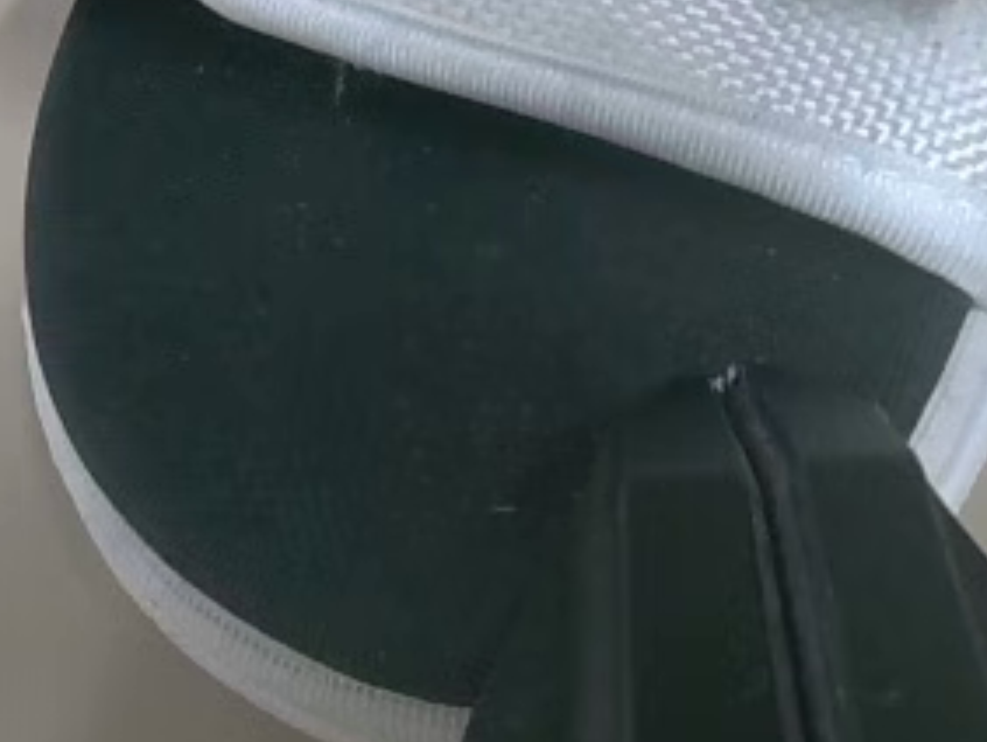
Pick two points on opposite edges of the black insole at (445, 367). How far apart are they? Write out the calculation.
Physical size ≈ 4.2 cm
Edges: (337, 667), (534, 121)
Apparent size = √((534 - 337)² + (667 - 121)²) = 580 px
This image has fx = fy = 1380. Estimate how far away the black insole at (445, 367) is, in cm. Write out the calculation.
Depth = focal length × physical size / apparent size = 1380 × 4.2 / 580 = 10.0 cm
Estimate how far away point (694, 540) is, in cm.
6.9
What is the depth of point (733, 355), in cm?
9.7
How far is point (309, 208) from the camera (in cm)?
10.5
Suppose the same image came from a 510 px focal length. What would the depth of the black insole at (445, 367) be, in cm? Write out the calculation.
Depth = focal length × physical size / apparent size = 510 × 4.2 / 580 = 3.7 cm
